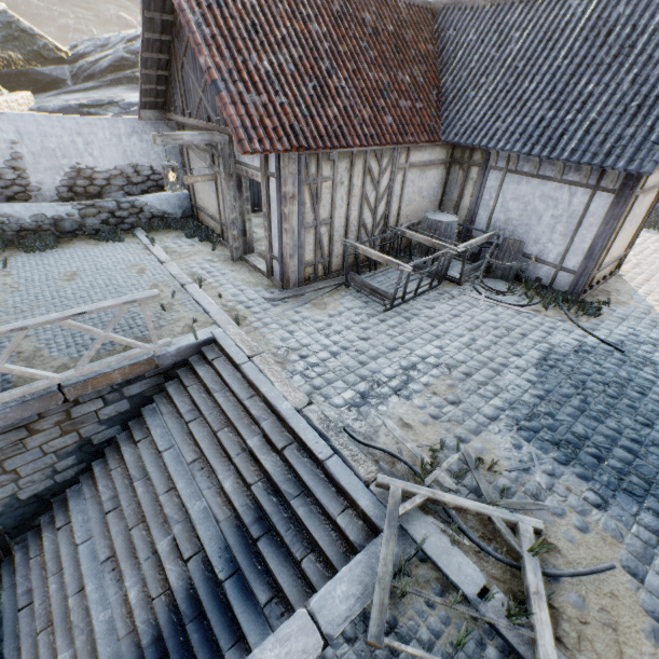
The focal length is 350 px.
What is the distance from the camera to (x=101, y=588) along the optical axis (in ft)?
16.3

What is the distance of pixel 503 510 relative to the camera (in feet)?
12.5

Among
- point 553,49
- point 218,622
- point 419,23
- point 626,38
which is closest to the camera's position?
point 218,622

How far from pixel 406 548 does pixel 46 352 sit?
6.28 meters

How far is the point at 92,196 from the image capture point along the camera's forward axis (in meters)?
10.0

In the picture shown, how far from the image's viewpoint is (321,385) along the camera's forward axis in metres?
5.50

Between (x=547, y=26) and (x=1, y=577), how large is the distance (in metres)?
15.3

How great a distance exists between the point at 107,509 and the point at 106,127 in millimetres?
9602

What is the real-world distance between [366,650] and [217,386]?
13.3 ft

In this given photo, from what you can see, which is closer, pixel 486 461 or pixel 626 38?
pixel 486 461

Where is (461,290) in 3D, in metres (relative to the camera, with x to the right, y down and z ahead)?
(3.20, -0.94, 8.40)

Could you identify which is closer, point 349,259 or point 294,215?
point 294,215

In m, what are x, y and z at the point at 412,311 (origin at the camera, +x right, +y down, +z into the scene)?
(1.80, -0.40, 7.50)

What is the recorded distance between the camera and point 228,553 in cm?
445

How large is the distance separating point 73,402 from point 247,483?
316 cm

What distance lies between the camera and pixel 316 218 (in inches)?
288

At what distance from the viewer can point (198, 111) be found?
7849 mm

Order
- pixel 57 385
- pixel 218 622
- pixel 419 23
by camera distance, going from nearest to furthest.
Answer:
pixel 218 622 → pixel 57 385 → pixel 419 23

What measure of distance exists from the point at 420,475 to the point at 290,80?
23.2 feet

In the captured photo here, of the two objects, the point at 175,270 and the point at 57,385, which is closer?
the point at 57,385

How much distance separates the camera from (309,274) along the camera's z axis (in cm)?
800

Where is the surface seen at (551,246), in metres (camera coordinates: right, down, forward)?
(5.26, -1.97, 8.19)

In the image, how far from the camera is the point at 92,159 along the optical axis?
9586mm
